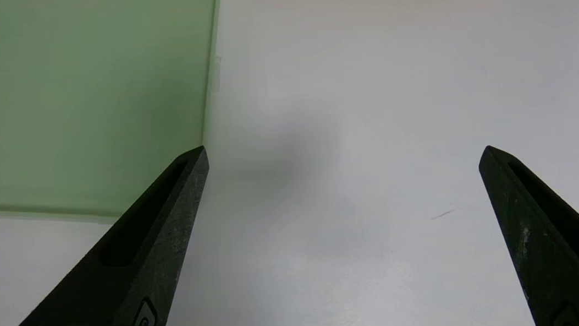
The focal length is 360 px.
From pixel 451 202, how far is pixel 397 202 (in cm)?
4.7

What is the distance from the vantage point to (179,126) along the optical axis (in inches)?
11.47

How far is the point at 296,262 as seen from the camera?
0.908 ft

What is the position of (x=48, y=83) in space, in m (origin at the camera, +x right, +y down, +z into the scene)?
(-0.189, -0.062, 0.293)

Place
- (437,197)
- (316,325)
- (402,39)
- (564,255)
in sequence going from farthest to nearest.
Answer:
(402,39) → (437,197) → (316,325) → (564,255)

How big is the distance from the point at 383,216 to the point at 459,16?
198 millimetres

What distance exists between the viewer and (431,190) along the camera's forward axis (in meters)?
0.291

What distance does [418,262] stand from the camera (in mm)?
280

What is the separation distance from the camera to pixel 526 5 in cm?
32.6

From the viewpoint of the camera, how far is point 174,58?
30.1 cm

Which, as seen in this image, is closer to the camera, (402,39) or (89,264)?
(89,264)

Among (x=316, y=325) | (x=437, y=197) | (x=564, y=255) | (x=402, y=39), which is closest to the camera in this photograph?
(x=564, y=255)

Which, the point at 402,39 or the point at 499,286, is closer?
the point at 499,286

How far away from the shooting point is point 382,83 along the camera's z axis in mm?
306

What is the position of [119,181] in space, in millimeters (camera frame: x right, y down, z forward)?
(-131, 15, 282)

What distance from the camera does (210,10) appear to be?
0.310 metres

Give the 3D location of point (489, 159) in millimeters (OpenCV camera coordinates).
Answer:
(64, -1, 110)

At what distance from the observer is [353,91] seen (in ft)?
0.997

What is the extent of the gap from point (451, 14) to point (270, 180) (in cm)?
22.5

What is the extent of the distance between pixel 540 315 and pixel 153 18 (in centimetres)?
32.5

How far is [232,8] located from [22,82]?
0.578ft

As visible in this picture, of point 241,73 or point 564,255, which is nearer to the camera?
point 564,255

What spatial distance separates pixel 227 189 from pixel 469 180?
7.97 inches
